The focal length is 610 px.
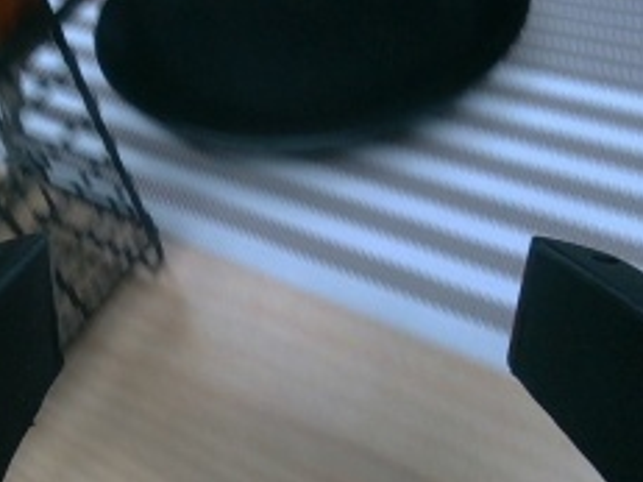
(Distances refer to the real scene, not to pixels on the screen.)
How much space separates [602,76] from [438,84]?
0.264 feet

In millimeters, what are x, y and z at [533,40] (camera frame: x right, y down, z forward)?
(101, -98, 314)

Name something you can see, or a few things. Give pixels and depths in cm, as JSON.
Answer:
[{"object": "plate", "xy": [318, 15], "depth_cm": 32.0}]

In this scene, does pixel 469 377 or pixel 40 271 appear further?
pixel 469 377

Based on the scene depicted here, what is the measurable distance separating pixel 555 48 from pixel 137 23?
0.210 m

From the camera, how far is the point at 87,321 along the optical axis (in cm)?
23.4

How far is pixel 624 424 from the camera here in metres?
0.086

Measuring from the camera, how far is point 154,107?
10.52 inches

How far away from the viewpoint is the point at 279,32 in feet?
1.032

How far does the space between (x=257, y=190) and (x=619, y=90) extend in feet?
0.545

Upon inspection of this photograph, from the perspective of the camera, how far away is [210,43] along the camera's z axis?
0.312 m

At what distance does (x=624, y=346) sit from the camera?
85 mm

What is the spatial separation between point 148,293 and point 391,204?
0.107m

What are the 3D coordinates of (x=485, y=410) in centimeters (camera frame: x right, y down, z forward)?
(5.4, 5.7, 21.2)

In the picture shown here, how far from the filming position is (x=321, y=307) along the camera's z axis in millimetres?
235

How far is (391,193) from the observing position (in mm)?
264

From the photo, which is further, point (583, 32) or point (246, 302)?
point (583, 32)

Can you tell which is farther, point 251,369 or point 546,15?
point 546,15
